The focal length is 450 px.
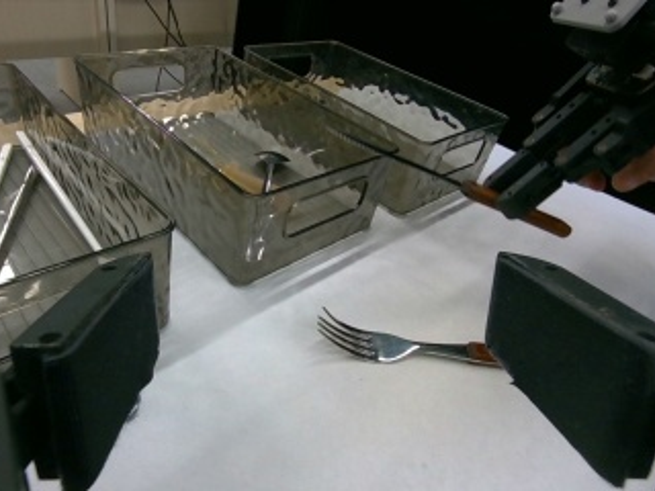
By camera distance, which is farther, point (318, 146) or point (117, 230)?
point (318, 146)

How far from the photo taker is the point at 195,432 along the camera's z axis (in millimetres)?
219

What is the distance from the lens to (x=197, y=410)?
0.23 meters

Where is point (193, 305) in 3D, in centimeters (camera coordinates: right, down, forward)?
(-8.7, 3.9, 28.3)

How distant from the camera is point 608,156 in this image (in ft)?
0.91

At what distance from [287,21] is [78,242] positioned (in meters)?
1.05

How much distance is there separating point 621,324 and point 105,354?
8.2cm

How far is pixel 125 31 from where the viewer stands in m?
1.43

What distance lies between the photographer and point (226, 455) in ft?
0.70

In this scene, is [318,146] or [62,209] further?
[318,146]

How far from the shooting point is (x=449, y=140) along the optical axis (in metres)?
0.40

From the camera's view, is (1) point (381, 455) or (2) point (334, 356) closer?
(1) point (381, 455)

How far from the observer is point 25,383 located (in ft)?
0.21

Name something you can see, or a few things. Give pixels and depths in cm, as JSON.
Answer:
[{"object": "wooden-handled fork", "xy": [387, 344], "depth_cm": 29.0}]

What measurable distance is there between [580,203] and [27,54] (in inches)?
57.87

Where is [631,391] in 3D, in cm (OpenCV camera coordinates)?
(4.3, 2.1, 6.7)

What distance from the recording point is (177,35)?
1574mm
